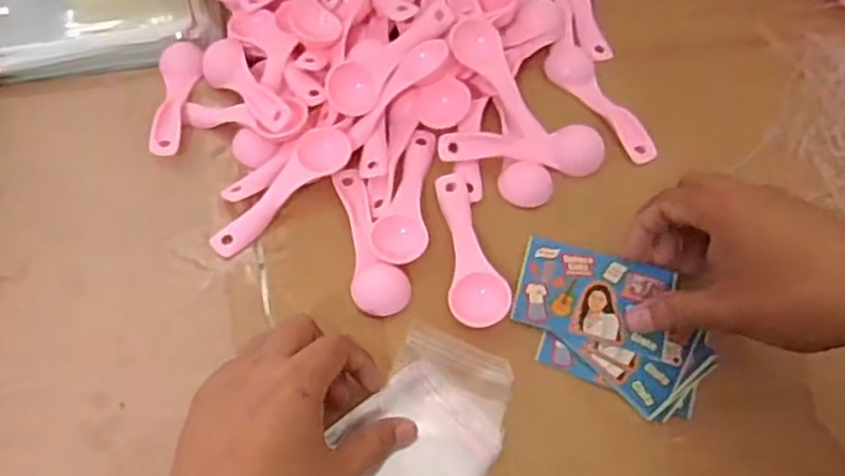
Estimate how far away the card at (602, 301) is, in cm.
43.7
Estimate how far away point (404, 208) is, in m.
0.45
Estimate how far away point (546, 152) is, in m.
0.47
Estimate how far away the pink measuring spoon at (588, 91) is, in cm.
50.6
